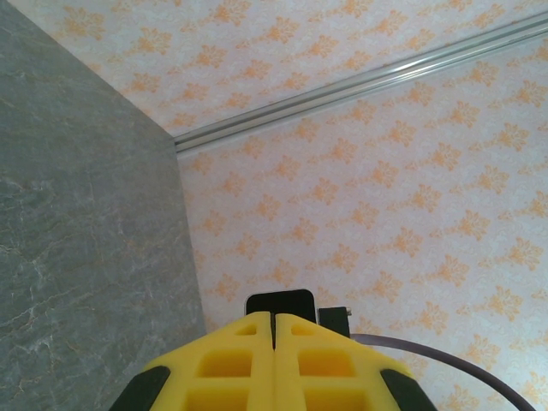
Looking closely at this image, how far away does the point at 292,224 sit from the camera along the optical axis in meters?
0.696

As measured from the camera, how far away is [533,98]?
0.642 metres

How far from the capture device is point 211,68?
1.915ft

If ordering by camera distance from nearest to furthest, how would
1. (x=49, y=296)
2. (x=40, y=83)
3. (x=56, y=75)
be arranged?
(x=49, y=296) < (x=40, y=83) < (x=56, y=75)

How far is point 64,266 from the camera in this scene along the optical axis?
1.137 ft

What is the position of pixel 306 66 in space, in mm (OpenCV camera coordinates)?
(69, -266, 637)

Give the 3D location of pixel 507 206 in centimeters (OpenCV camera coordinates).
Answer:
(43.8, 0.1, 61.4)

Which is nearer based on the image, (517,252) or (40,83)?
(40,83)

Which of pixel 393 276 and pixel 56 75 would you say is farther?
pixel 393 276

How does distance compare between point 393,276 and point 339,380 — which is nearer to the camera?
point 339,380

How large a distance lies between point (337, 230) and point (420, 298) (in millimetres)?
195

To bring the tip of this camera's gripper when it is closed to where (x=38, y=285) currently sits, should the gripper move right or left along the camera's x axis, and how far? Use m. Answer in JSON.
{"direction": "left", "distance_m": 0.217}

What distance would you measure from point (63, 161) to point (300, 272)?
1.483ft

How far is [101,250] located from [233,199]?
14.11 inches

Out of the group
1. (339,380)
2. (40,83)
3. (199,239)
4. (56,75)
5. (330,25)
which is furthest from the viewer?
(199,239)

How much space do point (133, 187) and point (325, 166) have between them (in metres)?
0.382

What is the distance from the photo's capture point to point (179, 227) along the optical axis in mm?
635

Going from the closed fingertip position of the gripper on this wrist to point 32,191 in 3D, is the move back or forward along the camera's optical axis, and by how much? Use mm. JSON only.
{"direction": "forward", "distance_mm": 240}

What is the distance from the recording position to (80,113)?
0.441 metres

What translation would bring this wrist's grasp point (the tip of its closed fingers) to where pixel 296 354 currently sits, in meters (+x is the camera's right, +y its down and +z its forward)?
(0.004, -0.004, -0.025)

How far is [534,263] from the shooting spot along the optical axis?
23.10 inches

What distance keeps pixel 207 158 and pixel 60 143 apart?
1.294ft

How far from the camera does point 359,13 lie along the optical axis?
539 mm

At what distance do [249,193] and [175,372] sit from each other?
26.48 inches

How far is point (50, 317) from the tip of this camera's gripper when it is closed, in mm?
311

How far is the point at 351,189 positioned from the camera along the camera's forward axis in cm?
68.4

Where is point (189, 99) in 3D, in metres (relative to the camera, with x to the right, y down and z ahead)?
(-0.156, -0.207, 0.653)
